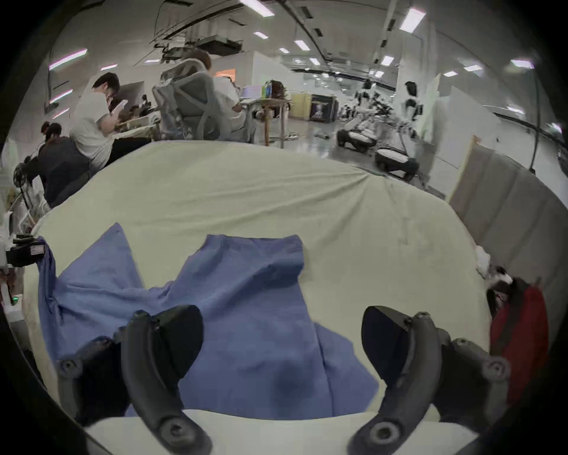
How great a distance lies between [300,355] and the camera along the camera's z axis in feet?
0.480

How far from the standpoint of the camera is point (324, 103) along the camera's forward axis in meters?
5.419

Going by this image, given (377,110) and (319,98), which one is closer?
(377,110)

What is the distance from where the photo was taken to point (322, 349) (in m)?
0.154

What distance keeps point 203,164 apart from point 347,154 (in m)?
2.864

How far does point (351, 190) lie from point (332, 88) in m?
7.140

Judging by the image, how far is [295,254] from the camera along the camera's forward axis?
259 millimetres

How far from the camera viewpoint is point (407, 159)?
189.7cm

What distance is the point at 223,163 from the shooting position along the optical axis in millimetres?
556

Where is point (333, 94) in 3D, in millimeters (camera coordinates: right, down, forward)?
(1926, -5230, 5073)

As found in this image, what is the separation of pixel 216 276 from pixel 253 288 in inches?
2.27

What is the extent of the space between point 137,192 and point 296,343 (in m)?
0.575

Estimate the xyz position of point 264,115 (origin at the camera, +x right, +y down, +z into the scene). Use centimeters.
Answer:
(-19.9, -115.1, 147.3)

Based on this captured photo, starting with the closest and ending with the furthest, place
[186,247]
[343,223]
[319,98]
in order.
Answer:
[186,247] → [343,223] → [319,98]

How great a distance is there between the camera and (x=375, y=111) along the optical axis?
2284 mm

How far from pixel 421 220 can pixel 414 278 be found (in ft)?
0.848

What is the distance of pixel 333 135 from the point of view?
3692 mm

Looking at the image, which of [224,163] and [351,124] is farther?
[351,124]

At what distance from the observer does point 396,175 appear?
6.880 feet

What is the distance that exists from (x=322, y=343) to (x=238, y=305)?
110mm

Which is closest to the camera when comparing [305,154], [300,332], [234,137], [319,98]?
[300,332]

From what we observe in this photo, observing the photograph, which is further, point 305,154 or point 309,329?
point 305,154

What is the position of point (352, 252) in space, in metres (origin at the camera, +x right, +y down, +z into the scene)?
(0.124, 0.044, 0.286)
